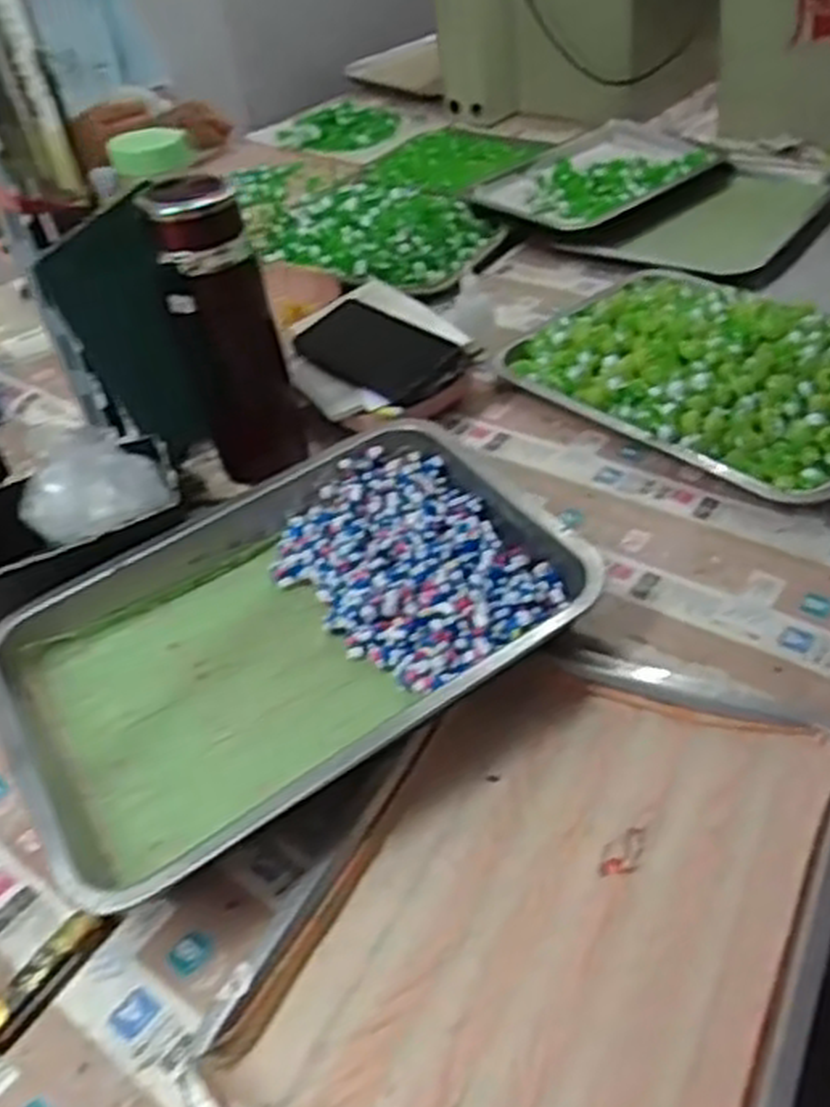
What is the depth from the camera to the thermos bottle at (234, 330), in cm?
71.0
